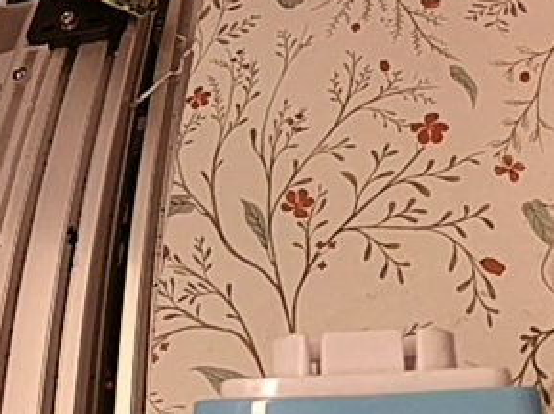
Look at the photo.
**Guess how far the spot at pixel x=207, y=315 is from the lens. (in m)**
0.291 metres.

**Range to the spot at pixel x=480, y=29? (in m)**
Close to 0.355 metres.

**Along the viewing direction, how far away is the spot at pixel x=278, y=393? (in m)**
0.069 metres, roughly.

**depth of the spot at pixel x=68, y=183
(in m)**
Its depth is about 0.345 metres.

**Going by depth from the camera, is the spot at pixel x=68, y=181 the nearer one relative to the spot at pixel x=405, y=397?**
no

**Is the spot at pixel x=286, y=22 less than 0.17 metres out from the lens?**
no

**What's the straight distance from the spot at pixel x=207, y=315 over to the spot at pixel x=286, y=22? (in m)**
My estimate is 0.188 metres.

